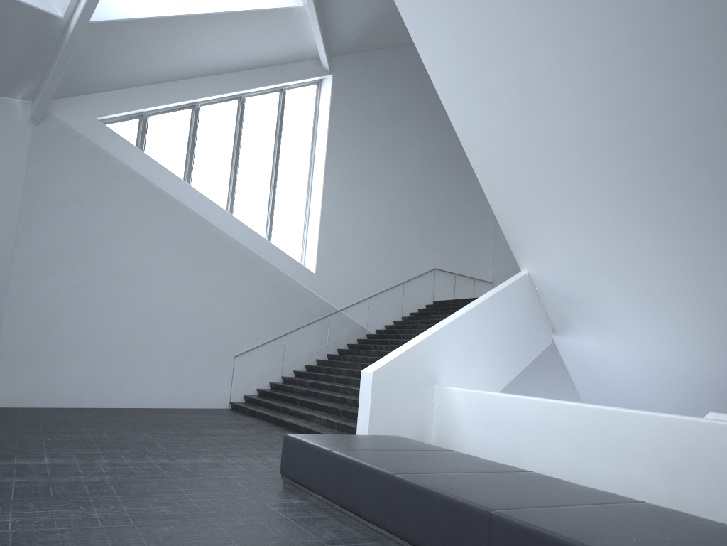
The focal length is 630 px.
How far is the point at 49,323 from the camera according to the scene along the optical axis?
41.5ft

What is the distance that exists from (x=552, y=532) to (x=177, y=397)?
12.3m

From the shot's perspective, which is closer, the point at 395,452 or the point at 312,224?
the point at 395,452

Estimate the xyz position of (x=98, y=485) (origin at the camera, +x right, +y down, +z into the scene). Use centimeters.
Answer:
(-262, 209, 622)

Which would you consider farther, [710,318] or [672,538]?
[710,318]

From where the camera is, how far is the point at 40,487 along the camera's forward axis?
5949mm

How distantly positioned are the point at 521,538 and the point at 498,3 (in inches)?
297

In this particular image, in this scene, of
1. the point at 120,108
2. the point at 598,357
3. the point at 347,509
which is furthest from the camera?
the point at 598,357

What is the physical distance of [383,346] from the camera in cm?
1646

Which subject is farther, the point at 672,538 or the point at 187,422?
the point at 187,422

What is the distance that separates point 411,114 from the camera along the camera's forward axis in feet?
68.0

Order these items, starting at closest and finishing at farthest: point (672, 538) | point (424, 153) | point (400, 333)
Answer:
1. point (672, 538)
2. point (400, 333)
3. point (424, 153)

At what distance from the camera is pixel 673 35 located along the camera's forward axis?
7164mm

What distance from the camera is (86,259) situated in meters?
13.2

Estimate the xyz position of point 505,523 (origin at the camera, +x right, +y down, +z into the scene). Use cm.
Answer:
(84, 149, 374)

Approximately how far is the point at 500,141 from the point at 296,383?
7927mm

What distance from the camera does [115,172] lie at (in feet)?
45.0

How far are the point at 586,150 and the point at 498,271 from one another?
13.8 meters

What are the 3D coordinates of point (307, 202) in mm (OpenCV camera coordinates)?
(-1631, -2041, 18188)

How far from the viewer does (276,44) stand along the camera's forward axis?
52.6 ft

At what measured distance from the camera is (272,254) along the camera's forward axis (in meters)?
16.6

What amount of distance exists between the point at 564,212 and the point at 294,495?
746cm

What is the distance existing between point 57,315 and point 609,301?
1111 cm
